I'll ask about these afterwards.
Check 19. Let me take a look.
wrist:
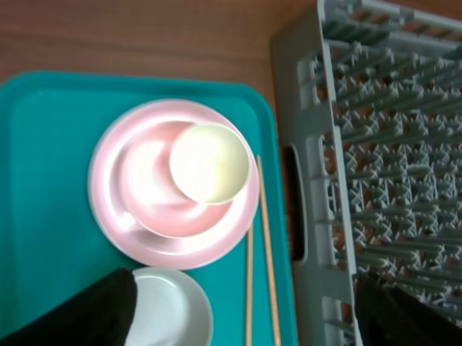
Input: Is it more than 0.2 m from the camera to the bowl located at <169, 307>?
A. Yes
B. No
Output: A
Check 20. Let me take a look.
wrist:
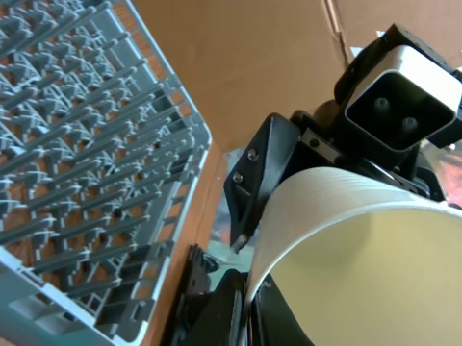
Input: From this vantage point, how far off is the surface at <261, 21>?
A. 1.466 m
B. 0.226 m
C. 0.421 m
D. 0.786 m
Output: D
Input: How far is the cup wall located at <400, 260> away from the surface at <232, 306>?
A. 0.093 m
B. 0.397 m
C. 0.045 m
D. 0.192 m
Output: A
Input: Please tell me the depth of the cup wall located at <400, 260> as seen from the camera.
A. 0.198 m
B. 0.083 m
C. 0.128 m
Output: C
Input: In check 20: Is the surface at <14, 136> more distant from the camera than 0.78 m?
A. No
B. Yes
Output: A
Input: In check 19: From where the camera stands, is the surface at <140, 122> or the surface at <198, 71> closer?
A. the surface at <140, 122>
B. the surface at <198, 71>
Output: A
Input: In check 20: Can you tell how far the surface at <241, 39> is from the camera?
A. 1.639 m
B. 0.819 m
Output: B
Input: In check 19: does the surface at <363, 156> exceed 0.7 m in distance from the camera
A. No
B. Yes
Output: A
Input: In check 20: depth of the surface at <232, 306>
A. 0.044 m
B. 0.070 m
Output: B
